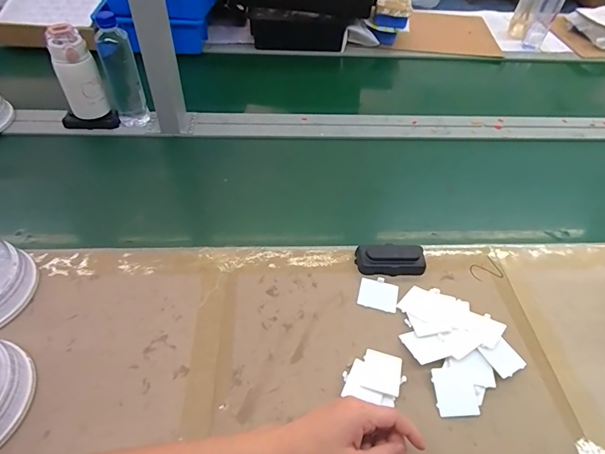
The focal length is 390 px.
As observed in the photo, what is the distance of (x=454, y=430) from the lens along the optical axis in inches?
18.25

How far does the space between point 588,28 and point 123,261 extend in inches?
59.94

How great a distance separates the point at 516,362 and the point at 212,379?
1.305 feet

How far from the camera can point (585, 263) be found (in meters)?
0.65

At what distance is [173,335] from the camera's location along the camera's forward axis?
521 millimetres

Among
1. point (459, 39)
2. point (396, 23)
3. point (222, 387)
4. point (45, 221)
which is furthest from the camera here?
point (459, 39)

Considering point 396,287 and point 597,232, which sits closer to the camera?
point 396,287

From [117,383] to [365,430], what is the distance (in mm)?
304

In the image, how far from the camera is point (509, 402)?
48.3 cm

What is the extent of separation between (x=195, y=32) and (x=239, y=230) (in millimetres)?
584

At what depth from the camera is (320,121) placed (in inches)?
34.53

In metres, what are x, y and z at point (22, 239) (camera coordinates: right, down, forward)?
(-0.478, 0.021, 0.662)

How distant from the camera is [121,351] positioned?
0.51m

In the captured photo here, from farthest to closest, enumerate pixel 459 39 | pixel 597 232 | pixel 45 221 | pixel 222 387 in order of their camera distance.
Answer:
pixel 459 39, pixel 597 232, pixel 45 221, pixel 222 387

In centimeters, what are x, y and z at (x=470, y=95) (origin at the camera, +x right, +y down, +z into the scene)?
(55.2, -43.3, 127.8)

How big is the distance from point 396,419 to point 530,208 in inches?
22.47

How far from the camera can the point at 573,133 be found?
2.936ft

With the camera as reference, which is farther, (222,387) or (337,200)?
(337,200)

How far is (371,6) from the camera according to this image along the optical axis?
1.06 m

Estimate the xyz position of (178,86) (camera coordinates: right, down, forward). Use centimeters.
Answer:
(-26.5, -29.9, 82.7)

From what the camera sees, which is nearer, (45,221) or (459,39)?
(45,221)

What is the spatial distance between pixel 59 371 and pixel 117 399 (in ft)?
0.29

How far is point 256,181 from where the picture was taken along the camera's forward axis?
763 millimetres
